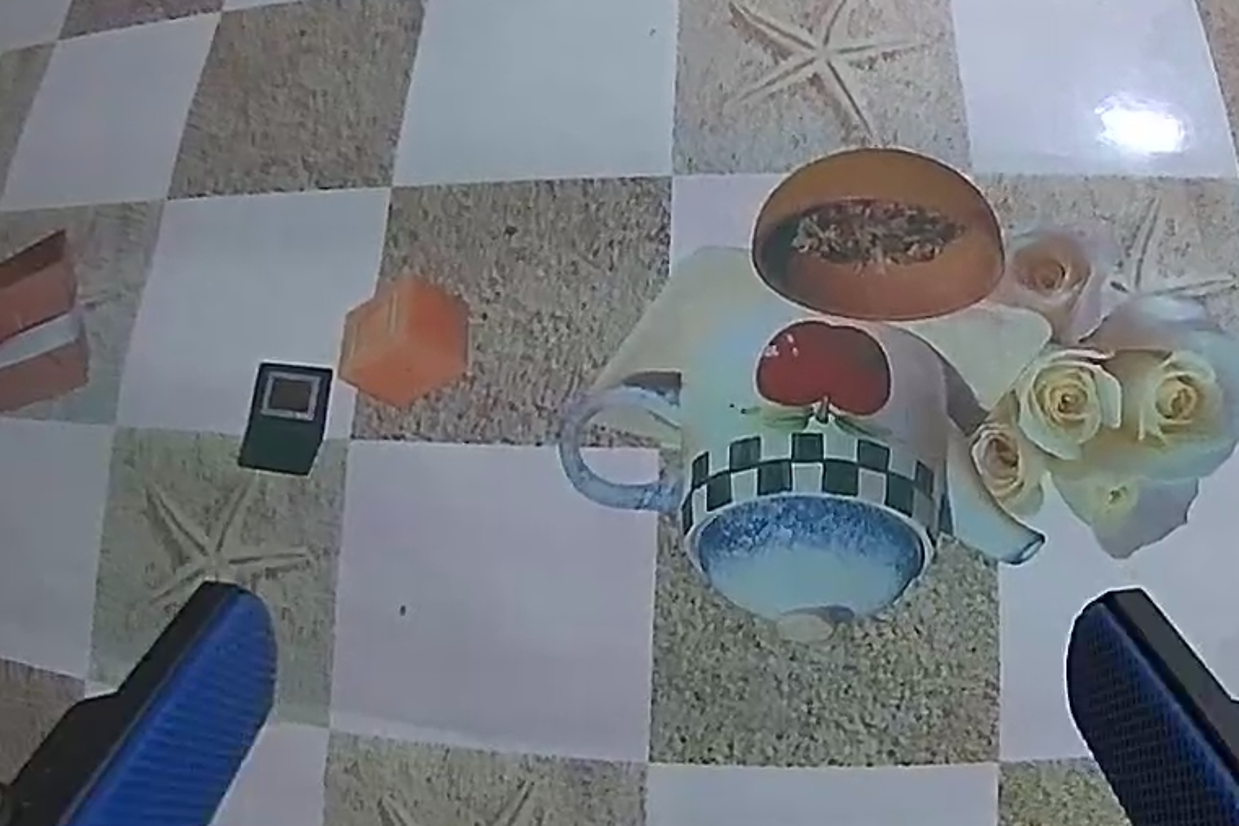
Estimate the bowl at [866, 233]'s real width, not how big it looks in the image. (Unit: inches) Probably around 2.1in.
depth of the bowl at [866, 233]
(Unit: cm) It's about 21.1cm away.
